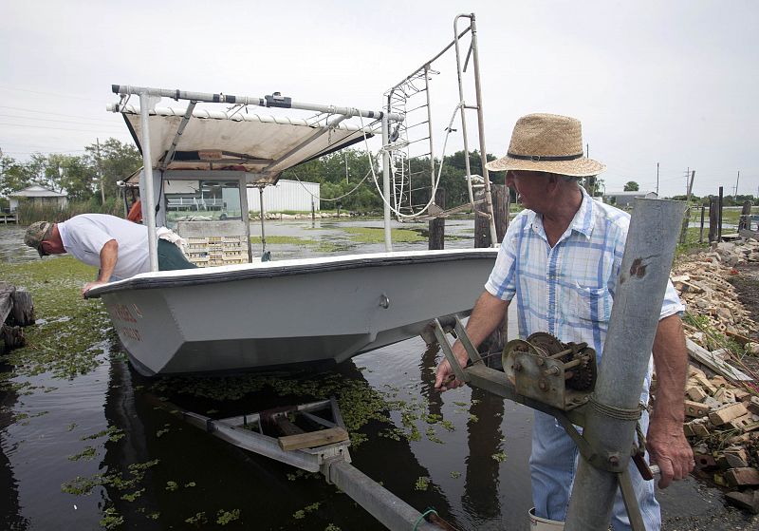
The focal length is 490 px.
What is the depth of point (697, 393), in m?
3.94
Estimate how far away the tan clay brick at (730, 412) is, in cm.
357.0
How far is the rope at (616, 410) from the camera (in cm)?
116.1
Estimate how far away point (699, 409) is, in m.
3.76
